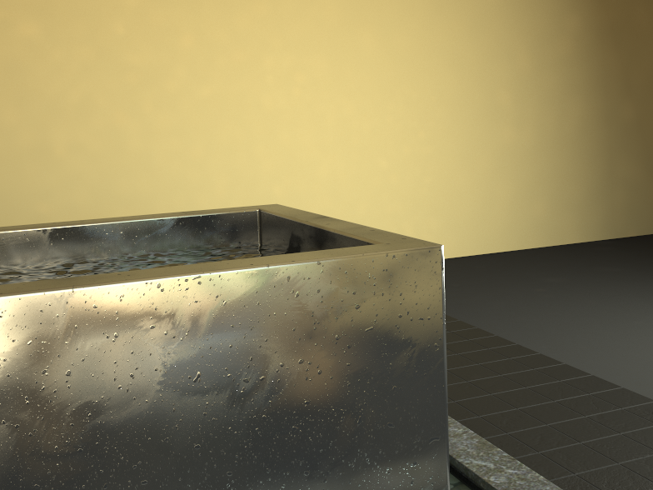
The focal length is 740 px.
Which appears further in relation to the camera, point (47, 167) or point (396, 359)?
point (47, 167)

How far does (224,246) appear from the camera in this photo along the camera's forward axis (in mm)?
2352

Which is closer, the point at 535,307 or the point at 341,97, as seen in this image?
the point at 535,307

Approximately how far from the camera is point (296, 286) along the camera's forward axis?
1.41 meters

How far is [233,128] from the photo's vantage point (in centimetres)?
474

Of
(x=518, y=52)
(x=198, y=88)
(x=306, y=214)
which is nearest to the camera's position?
(x=306, y=214)

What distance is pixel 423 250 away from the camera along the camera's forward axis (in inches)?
59.4

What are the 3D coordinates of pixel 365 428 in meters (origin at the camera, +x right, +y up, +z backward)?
(0.08, -0.37, -1.51)

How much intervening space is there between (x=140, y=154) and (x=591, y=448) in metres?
3.20

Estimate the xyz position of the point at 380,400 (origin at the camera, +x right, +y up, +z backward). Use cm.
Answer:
(11, -31, -151)

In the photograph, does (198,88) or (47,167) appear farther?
(198,88)

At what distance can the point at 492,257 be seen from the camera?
18.0 ft

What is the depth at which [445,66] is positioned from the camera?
5.28m

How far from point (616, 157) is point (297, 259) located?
5172mm

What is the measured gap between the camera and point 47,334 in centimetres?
125

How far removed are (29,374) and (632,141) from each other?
5705mm

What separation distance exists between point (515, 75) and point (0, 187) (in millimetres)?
3676

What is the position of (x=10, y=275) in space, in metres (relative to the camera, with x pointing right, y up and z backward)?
(-0.88, -0.08, -2.02)

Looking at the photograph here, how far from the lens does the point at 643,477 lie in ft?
6.93

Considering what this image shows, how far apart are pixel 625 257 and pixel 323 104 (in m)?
2.37

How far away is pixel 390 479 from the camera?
155 cm

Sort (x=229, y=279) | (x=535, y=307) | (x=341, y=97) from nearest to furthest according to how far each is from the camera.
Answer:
(x=229, y=279)
(x=535, y=307)
(x=341, y=97)

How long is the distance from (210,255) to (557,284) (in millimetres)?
2883
